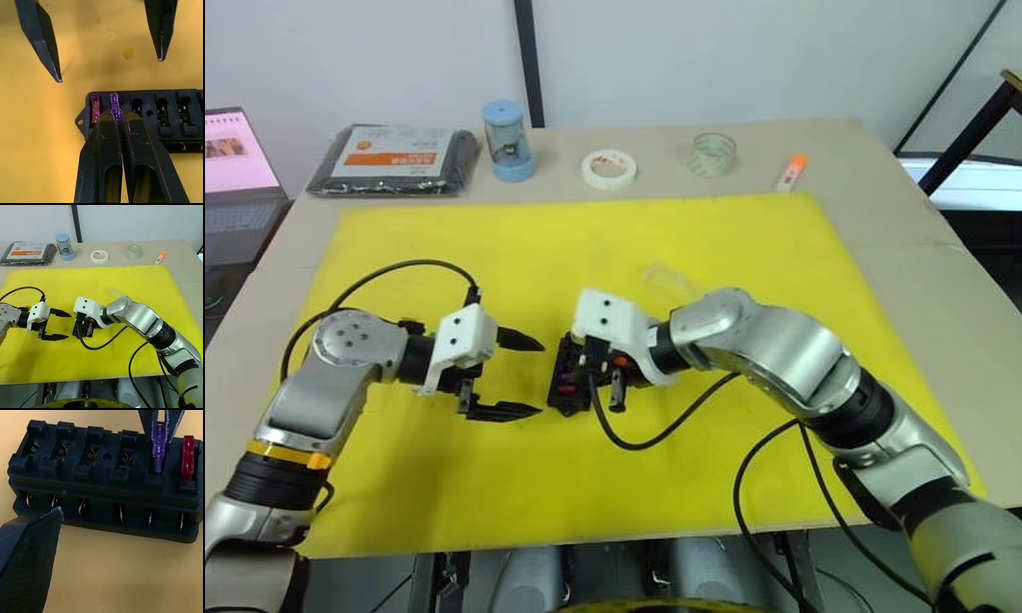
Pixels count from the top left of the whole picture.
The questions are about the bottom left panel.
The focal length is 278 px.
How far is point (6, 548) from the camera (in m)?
0.066
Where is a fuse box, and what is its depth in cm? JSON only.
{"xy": [110, 486], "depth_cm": 12.1}
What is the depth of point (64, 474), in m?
0.126
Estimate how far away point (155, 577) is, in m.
0.125
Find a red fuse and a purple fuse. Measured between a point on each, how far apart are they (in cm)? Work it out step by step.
Red fuse: pixel (189, 455), depth ≈ 11.7 cm
Purple fuse: pixel (158, 443), depth ≈ 11.3 cm
Gap in the image plane ≈ 1.4 cm
Depth gap = 11.7 - 11.3 = 0.4 cm
Total distance = √(gap in the image plane² + depth gap²) = √(1.4² + 0.4²) = 1.5 cm
